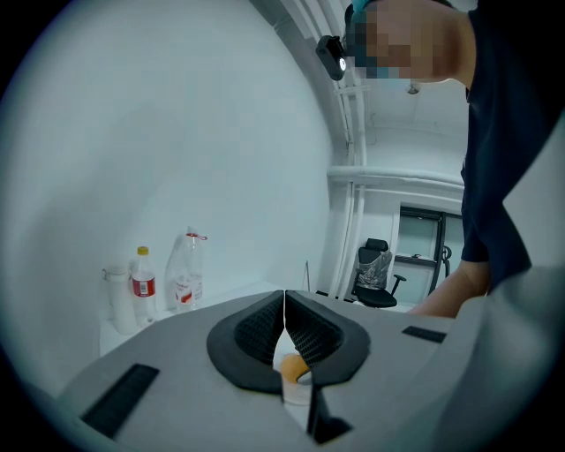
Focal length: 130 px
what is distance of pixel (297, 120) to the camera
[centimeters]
95.8 cm

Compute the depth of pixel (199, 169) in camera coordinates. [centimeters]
42.1 cm

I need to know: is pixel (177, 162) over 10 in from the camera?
Yes

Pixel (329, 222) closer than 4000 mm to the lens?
Yes

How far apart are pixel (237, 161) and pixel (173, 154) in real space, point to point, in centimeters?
27.8 cm

